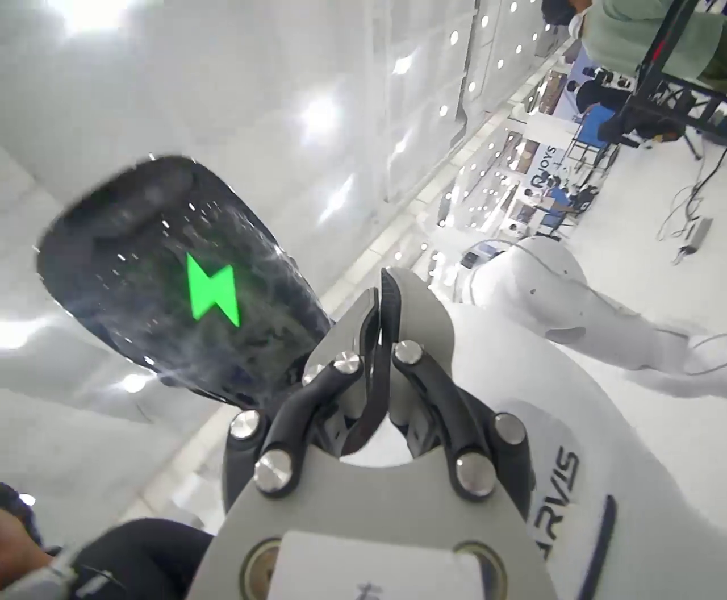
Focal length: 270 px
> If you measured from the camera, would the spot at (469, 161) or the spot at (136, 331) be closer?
spot at (136, 331)
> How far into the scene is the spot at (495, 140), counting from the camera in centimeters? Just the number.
538.1
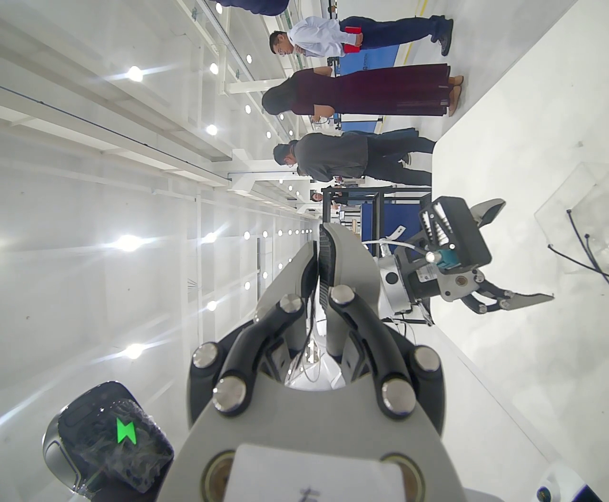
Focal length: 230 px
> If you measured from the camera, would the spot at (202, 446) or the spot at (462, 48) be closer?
spot at (202, 446)
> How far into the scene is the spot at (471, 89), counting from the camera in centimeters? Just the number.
163.2
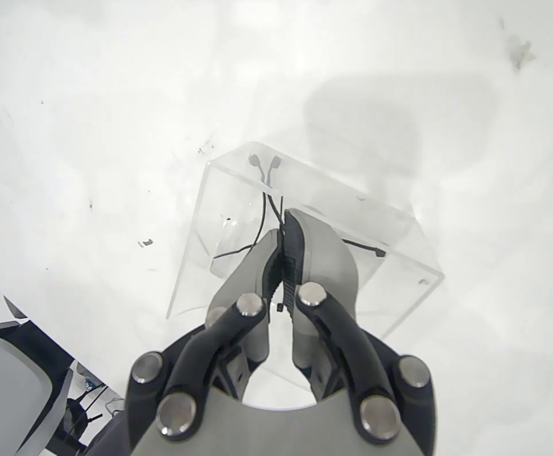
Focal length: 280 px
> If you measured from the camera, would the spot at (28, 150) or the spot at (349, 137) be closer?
spot at (349, 137)
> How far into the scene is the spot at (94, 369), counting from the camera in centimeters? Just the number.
26.4
